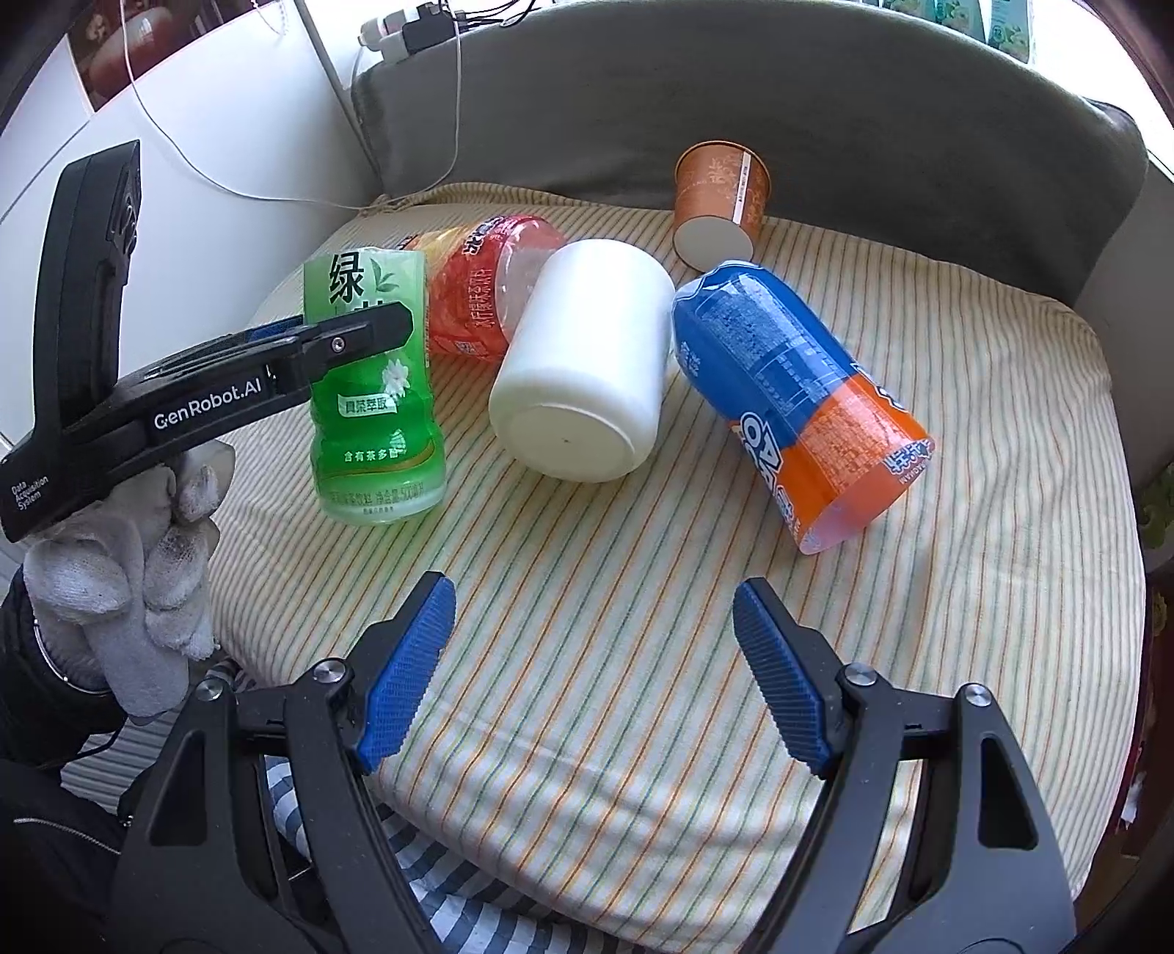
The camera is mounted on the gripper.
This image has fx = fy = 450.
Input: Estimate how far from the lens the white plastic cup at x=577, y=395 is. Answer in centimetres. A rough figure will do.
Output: 16 centimetres
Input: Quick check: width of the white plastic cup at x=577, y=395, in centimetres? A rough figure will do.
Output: 6 centimetres
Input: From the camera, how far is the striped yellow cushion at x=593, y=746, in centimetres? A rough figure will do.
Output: 15 centimetres
